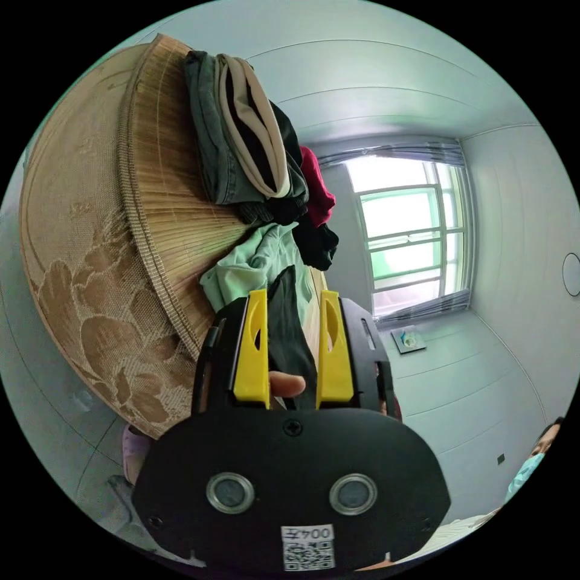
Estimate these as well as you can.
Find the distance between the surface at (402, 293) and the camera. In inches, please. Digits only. 135.8
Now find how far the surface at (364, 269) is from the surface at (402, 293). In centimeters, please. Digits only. 117.7
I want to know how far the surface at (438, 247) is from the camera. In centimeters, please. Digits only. 279.5
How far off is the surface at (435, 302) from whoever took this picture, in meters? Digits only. 3.184
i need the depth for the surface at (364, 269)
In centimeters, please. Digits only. 328.4
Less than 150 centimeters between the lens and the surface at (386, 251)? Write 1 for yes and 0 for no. 0
